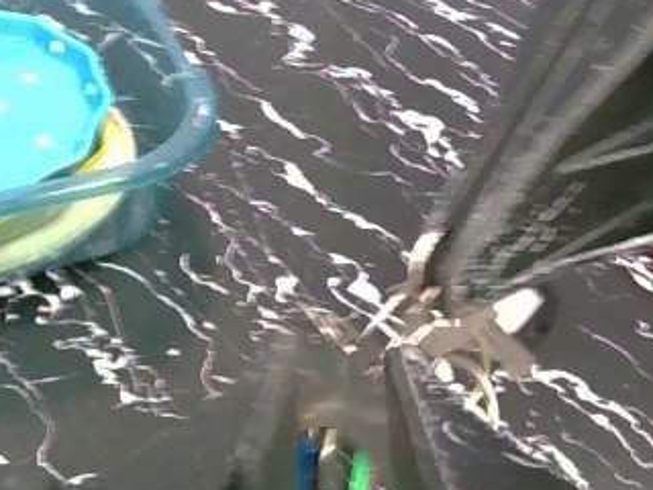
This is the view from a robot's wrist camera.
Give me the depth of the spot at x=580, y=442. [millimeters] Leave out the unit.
428
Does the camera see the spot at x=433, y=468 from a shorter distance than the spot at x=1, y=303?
yes
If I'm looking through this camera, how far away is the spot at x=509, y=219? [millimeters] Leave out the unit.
161
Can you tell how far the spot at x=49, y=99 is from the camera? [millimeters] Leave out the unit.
510
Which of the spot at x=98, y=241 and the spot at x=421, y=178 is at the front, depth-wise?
spot at x=98, y=241
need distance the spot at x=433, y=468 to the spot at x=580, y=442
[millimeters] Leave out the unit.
371
